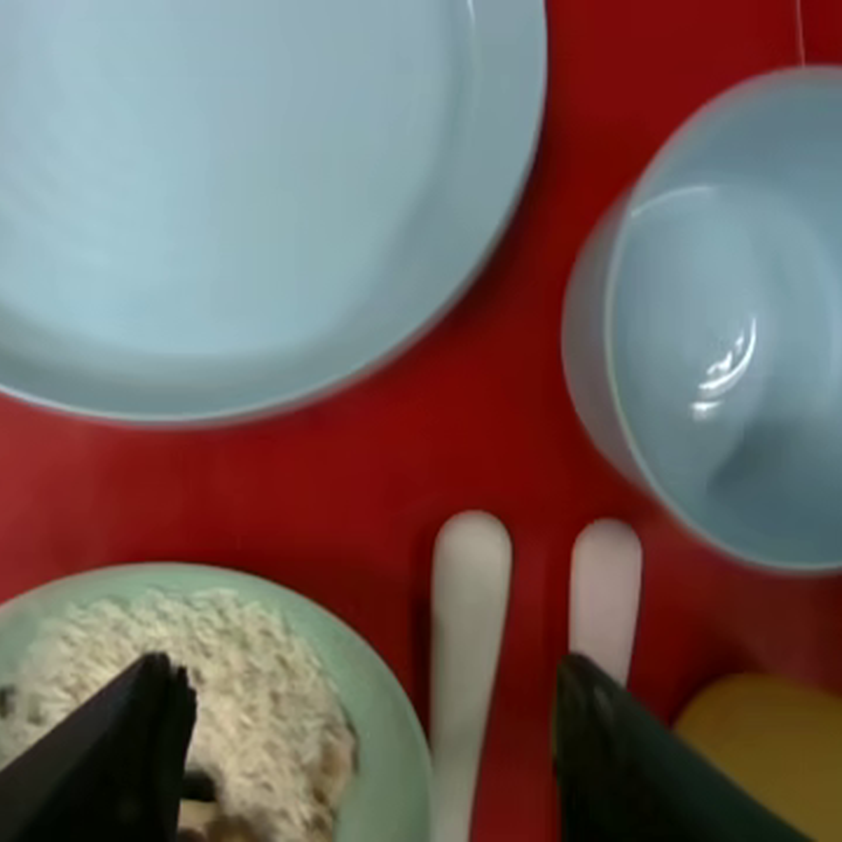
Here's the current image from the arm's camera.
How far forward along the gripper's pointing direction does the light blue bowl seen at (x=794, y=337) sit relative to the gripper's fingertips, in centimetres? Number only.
15.0

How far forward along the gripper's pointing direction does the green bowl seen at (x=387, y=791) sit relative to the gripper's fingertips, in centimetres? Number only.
5.6

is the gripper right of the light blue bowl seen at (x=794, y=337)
Nope.

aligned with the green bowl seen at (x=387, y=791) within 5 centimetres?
Nope.

